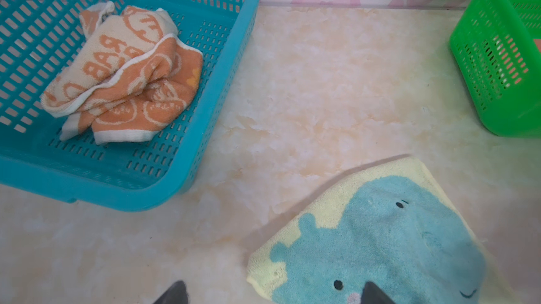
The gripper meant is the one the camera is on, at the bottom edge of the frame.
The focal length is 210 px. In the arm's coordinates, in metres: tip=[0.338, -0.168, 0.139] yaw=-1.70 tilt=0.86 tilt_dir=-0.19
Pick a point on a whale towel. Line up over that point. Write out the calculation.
Whale towel: pixel (384, 231)
Going straight down, the gripper lands at: (261, 280)
Error right in the image ≈ 0.121 m
Error up in the image ≈ 0.042 m
Image right, in the arm's axes = (cos(yaw), sin(yaw)) = (cos(-1.70), sin(-1.70)) = (-0.129, -0.992)
Image up, in the arm's axes = (-sin(yaw), cos(yaw)) = (0.992, -0.129)
Move = error right · image right + error up · image up = 0.121 · (-0.129, -0.992) + 0.042 · (0.992, -0.129) = (0.026, -0.125) m
New position = tip + move = (0.338, -0.168) + (0.026, -0.125) = (0.364, -0.293) m
Distance to move = √(0.026² + (-0.125)²) = 0.128 m
Already lined up (within 0.02 m)? 0.128 ≥ 0.02, so no
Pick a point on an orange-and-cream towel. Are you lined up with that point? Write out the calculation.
Orange-and-cream towel: pixel (128, 85)
Going straight down, the gripper lands at: (261, 280)
Error right in the image ≈ -0.158 m
Error up in the image ≈ 0.193 m
Image right, in the arm's axes = (cos(yaw), sin(yaw)) = (cos(-1.70), sin(-1.70)) = (-0.129, -0.992)
Image up, in the arm's axes = (-sin(yaw), cos(yaw)) = (0.992, -0.129)
Move = error right · image right + error up · image up = -0.158 · (-0.129, -0.992) + 0.193 · (0.992, -0.129) = (0.212, 0.132) m
New position = tip + move = (0.338, -0.168) + (0.212, 0.132) = (0.550, -0.036) m
Distance to move = √(0.212² + 0.132²) = 0.250 m
Lined up (within 0.02 m)? 0.250 ≥ 0.02, so no
